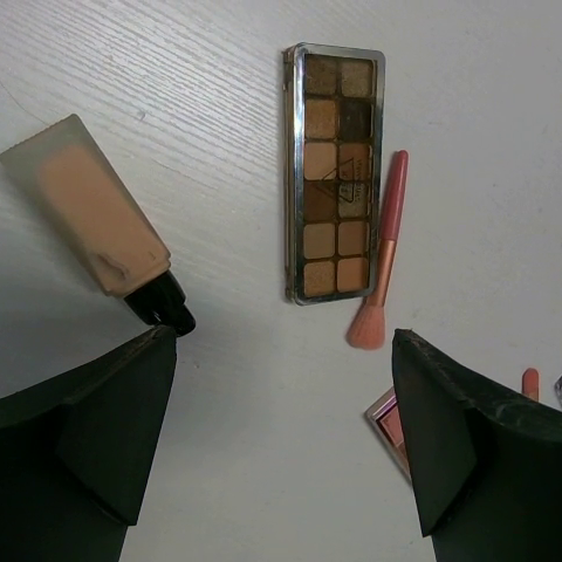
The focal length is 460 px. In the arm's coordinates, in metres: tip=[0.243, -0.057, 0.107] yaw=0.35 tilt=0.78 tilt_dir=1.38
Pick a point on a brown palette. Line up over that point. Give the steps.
Brown palette: at (336, 82)
Where the gripper would land: (202, 279)
Offset right in the picture ≈ 0.071 m
Offset up in the picture ≈ 0.098 m
Picture right, in the arm's axes = (cos(yaw), sin(yaw)) = (cos(0.35), sin(0.35)) = (0.939, 0.343)
Picture up, in the arm's axes = (-sin(yaw), cos(yaw)) = (-0.343, 0.939)
Move = offset right × picture right + offset up × picture up = 0.071 × (0.939, 0.343) + 0.098 × (-0.343, 0.939) = (0.033, 0.116) m
Target = tip + move = (0.243, -0.057) + (0.033, 0.116) = (0.276, 0.059) m
Distance to move = √(0.033² + 0.116²) = 0.121 m
Lined up before the move (within 0.02 m)? 0.121 ≥ 0.02, so no
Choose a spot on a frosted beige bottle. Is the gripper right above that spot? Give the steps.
Frosted beige bottle: at (61, 164)
Where the gripper would land: (202, 279)
Offset right in the picture ≈ -0.059 m
Offset up in the picture ≈ 0.055 m
Picture right, in the arm's axes = (cos(yaw), sin(yaw)) = (cos(0.35), sin(0.35)) = (0.939, 0.343)
Picture up, in the arm's axes = (-sin(yaw), cos(yaw)) = (-0.343, 0.939)
Move = offset right × picture right + offset up × picture up = -0.059 × (0.939, 0.343) + 0.055 × (-0.343, 0.939) = (-0.074, 0.031) m
Target = tip + move = (0.243, -0.057) + (-0.074, 0.031) = (0.169, -0.026) m
Distance to move = √((-0.074)² + 0.031²) = 0.080 m
Lined up (within 0.02 m)? 0.080 ≥ 0.02, so no
